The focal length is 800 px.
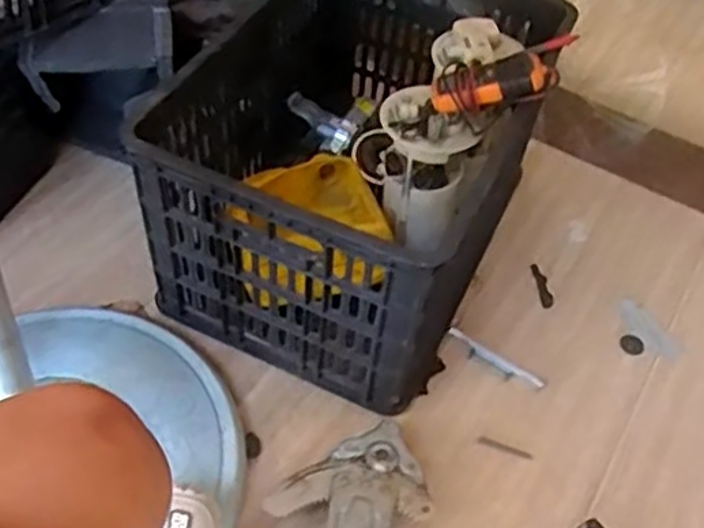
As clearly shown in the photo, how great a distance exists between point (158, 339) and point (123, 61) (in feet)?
1.01

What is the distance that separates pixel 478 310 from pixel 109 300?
436mm

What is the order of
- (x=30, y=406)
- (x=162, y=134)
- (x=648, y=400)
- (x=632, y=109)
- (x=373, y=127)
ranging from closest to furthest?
(x=30, y=406), (x=162, y=134), (x=648, y=400), (x=373, y=127), (x=632, y=109)

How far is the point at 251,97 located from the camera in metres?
0.97

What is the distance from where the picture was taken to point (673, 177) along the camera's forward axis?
114.8 cm

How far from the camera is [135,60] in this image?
0.88 m

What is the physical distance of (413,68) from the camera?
3.503ft

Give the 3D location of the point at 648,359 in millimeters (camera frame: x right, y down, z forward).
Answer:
(346, 112, 937)

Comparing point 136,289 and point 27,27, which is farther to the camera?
point 136,289

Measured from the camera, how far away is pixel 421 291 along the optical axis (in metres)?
0.69

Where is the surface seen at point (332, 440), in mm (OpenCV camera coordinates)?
(-19, 180, 826)

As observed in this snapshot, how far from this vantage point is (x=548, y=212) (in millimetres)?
1068

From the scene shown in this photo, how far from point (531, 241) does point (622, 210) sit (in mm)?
148

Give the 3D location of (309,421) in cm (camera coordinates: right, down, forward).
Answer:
(-4.5, 16.7, 85.8)

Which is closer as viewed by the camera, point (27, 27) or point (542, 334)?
point (27, 27)

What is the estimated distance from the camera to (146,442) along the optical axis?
0.35 m

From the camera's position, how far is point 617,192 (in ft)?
3.61

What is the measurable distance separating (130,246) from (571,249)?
1.824 feet

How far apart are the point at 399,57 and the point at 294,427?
1.673ft

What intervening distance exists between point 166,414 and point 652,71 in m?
0.96

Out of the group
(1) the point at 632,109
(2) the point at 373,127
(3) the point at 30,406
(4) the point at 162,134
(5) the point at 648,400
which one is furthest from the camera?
(1) the point at 632,109

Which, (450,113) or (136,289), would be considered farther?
(136,289)

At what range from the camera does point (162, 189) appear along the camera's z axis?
75.4cm
